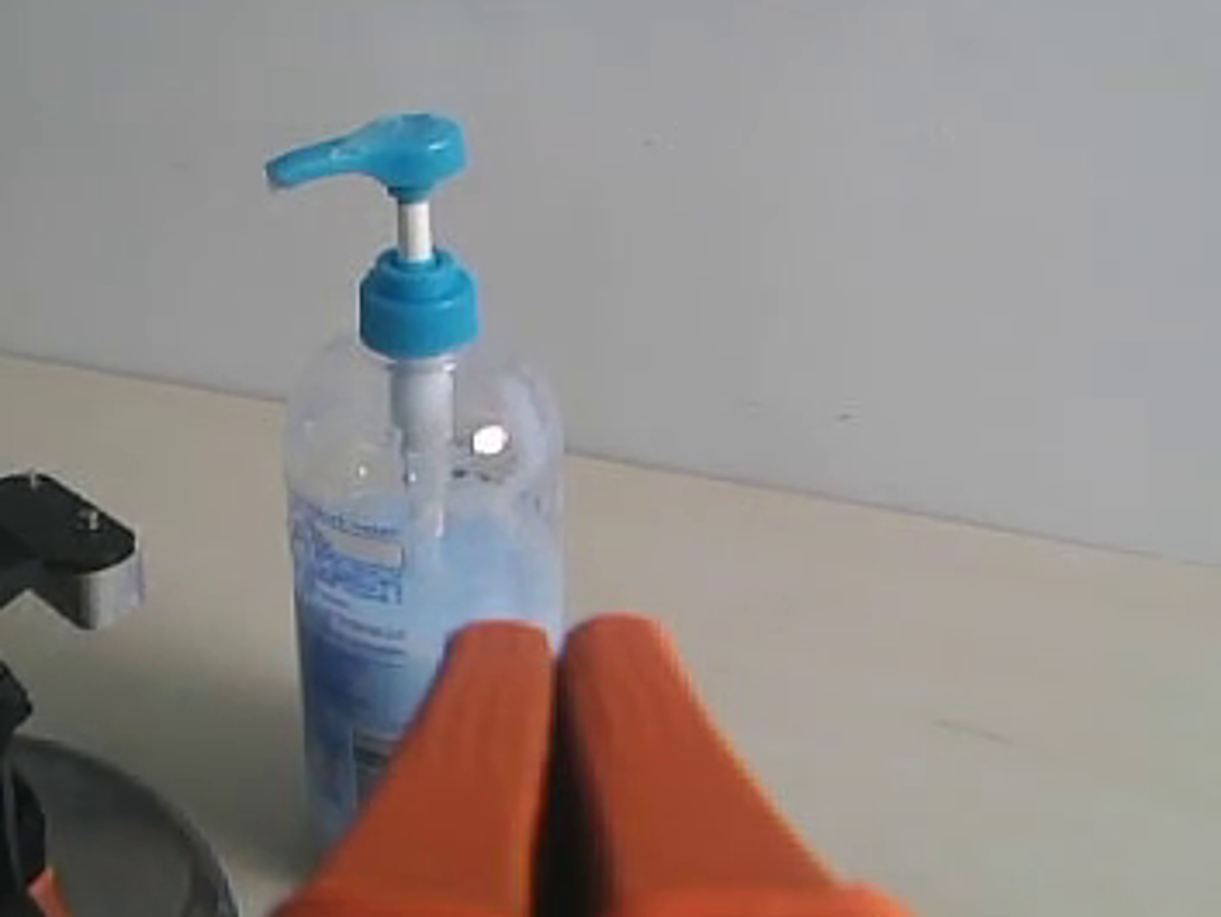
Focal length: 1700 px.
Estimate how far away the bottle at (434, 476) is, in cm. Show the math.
Actual span: about 8.5 cm
Endpoints: (289, 485), (562, 469)
Apparent span = sqrt((562 - 289)^2 + (485 - 469)^2) = 273 px
Distance = focal length * actual span / apparent span = 1700 * 8.5 / 273 = 52.9 cm
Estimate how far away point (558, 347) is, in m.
0.809
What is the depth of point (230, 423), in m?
0.861
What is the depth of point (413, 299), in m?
0.502
